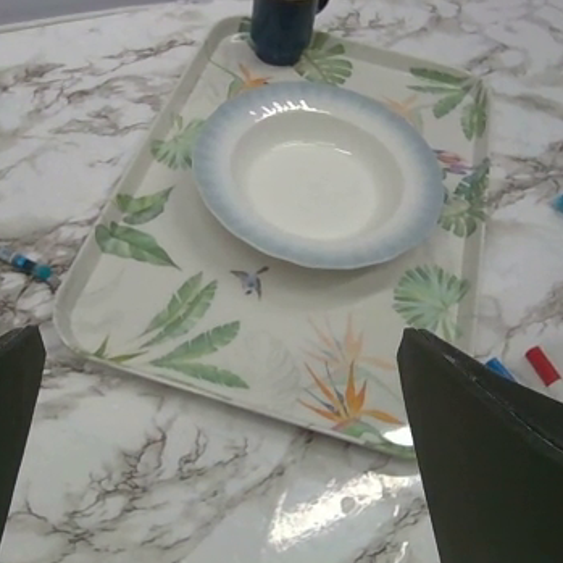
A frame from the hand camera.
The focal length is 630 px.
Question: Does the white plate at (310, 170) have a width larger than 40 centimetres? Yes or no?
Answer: no

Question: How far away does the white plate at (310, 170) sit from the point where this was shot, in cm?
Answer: 55.8 centimetres

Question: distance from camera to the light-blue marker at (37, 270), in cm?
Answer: 48.7 centimetres

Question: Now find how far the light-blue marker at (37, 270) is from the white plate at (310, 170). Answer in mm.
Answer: 245 millimetres

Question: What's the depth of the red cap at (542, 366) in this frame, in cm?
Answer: 47.8 centimetres

